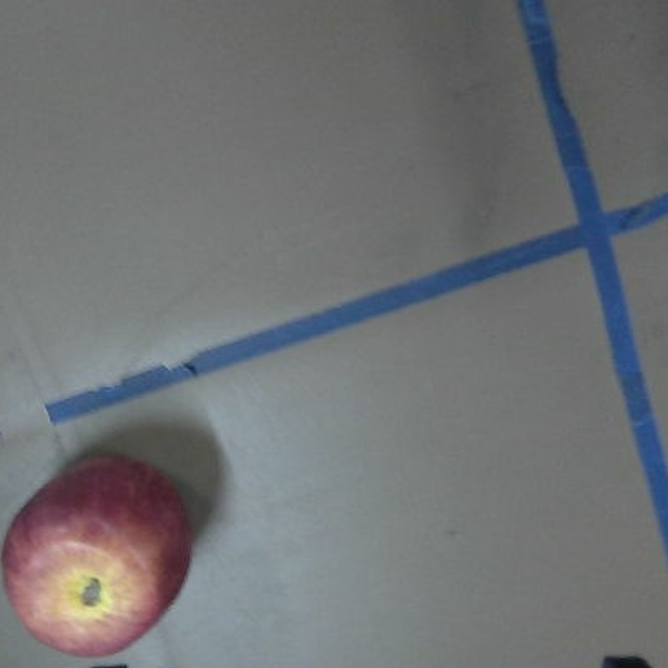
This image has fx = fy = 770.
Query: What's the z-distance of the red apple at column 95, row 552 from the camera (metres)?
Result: 0.294
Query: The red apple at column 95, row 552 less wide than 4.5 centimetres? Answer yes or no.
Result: no
